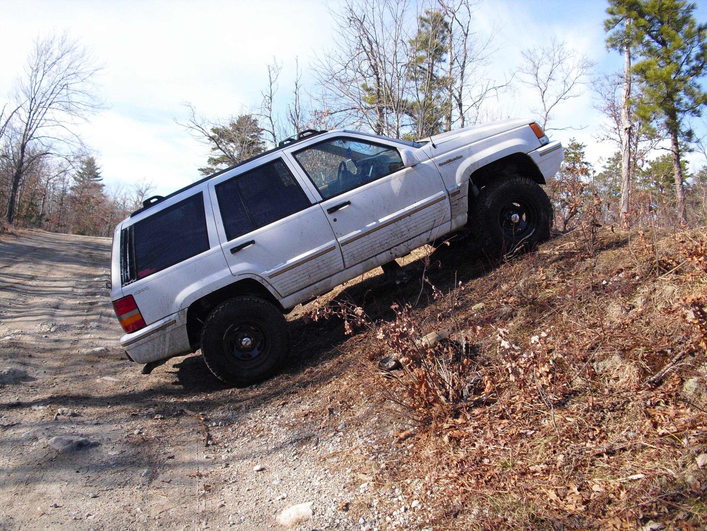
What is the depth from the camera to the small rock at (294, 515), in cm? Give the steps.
Edge pixels: (276, 519), (312, 505)
Real span parallel to the image plane ≈ 22.2 cm
Apparent span = √((312 - 276)² + (519 - 505)²) = 39 px
Focal length ≈ 460 px
Depth = focal length × real span / apparent span = 460 × 22.2 / 39 = 261.8 cm
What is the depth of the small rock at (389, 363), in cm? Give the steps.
Edge pixels: (378, 366), (399, 359)
Real span parallel to the image plane ≈ 18.4 cm
Apparent span = √((399 - 378)² + (366 - 359)²) = 22 px
Depth = focal length × real span / apparent span = 460 × 18.4 / 22 = 384.7 cm
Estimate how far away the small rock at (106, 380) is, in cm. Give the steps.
Edge pixels: (97, 378), (120, 381)
Real span parallel to the image plane ≈ 24.4 cm
Apparent span = √((120 - 97)² + (381 - 378)²) = 23 px
Depth = focal length × real span / apparent span = 460 × 24.4 / 23 = 488.0 cm
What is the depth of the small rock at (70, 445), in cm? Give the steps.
Edge pixels: (48, 444), (98, 444)
Real span parallel to the image plane ≈ 37.3 cm
Apparent span = 98 - 48 = 50 px
Depth = focal length × real span / apparent span = 460 × 37.3 / 50 = 343.2 cm
